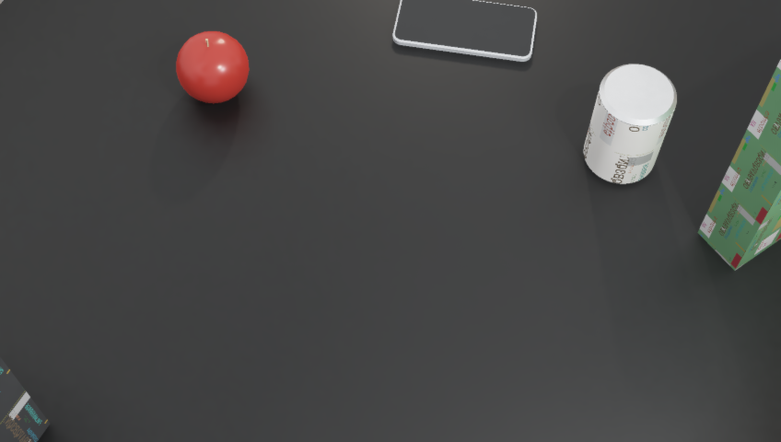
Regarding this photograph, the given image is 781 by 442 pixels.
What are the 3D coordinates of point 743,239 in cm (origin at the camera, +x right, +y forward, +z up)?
(33.2, 104.0, -1.8)

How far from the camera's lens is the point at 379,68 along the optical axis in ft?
3.966

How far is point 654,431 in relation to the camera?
0.998m

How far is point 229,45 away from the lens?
3.748 ft

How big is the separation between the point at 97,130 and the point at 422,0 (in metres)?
0.387

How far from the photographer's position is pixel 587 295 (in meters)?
1.068

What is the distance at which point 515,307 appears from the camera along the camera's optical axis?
1061mm

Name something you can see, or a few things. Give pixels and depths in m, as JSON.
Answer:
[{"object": "can", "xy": [629, 122], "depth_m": 1.041}]

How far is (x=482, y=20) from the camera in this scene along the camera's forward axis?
4.045 feet

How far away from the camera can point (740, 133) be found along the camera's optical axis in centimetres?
116.5

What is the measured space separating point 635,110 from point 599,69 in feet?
0.577

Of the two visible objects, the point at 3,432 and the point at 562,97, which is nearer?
the point at 3,432

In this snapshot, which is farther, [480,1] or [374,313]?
[480,1]

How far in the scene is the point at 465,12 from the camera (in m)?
1.239

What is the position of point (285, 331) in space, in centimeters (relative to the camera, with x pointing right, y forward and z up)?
(-9.9, 104.8, -10.4)

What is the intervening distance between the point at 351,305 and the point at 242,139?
22.7 cm

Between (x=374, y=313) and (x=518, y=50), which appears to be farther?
(x=518, y=50)

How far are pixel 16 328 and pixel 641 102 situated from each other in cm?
63.1
